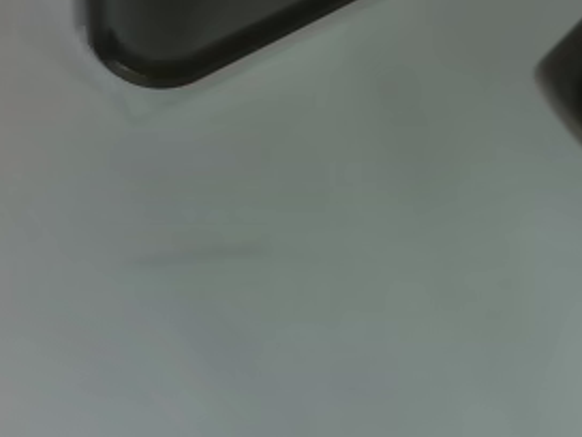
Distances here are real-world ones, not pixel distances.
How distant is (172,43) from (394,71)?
5.4 cm

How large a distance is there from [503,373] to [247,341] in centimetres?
6.0

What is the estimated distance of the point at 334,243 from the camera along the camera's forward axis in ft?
0.996

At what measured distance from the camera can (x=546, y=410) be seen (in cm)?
30.3

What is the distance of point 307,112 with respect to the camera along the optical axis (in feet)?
1.001

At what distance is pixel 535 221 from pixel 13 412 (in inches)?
5.06

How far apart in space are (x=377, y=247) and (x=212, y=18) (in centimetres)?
6.6

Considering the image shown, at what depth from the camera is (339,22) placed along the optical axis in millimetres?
307

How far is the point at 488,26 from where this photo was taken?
0.308 m

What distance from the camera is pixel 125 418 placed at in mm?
299

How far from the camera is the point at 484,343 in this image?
0.304 metres

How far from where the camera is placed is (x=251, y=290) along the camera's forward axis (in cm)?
30.2

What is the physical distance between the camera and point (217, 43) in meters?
0.298

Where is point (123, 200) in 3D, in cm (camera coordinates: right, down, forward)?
(-3.9, -0.4, 30.2)

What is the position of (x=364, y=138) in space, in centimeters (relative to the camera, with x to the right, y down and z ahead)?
(1.7, -1.9, 30.5)

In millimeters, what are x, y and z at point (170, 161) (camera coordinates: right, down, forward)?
(-28, -13, 303)

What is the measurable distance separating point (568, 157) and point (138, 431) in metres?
0.118
